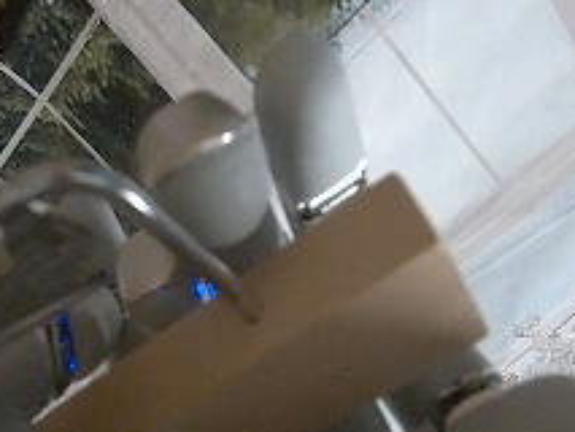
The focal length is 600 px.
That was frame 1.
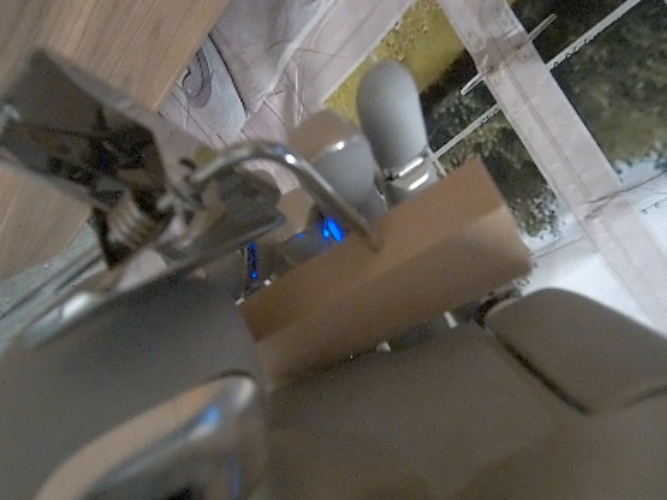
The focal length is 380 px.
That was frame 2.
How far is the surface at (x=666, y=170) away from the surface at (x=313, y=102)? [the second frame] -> ~33.4 centimetres
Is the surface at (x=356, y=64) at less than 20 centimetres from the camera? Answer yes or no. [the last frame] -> no
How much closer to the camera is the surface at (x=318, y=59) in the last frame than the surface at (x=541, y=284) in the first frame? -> 8.9 centimetres
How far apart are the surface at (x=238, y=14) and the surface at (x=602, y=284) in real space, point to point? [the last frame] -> ~47.6 centimetres
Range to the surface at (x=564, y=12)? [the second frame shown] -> ~30.3 centimetres
